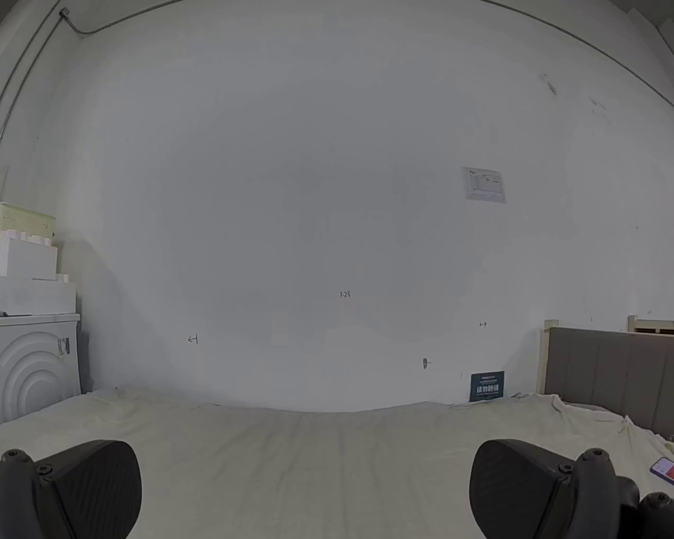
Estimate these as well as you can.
### For pixel <113, 400> and pixel <57, 228>, whose distance to the camera is larger?
Seen from the camera, of pixel <113, 400> and pixel <57, 228> the further one is pixel <57, 228>.

### Has pixel <198, 110> got more than 50 cm of space between it and the camera? (yes/no)
Yes

### Farther one, pixel <134, 201> or pixel <559, 331>?
In this photo, of pixel <134, 201> and pixel <559, 331>, the more distant one is pixel <134, 201>.

### Please verify whether the lens is less than 62 cm from pixel <189, 60>. (yes/no)
No

### distance camera pixel <387, 329>
A rough figure will do.
The camera sees pixel <387, 329> at a depth of 117 cm.

### Now find how far pixel <57, 228> is from pixel <134, 201>. A rough figure will do.
As the crow flies, pixel <134, 201> to pixel <57, 228> is 61 cm.

